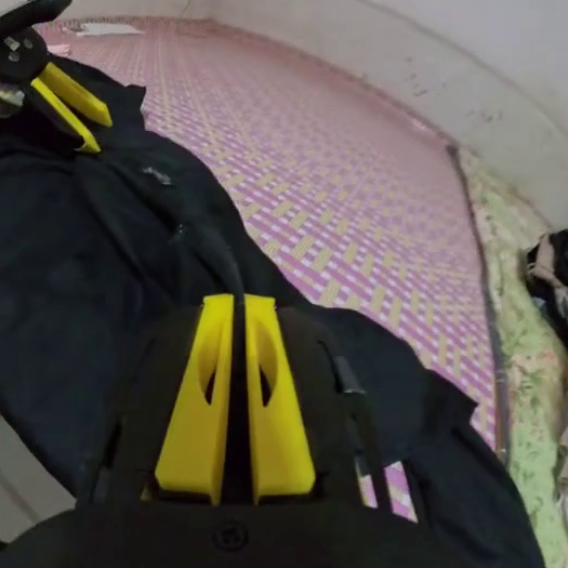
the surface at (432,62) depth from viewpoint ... 1.338 m
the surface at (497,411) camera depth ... 0.369 m
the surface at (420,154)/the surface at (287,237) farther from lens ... the surface at (420,154)
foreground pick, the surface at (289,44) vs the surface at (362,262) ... the surface at (362,262)
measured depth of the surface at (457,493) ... 0.240 m
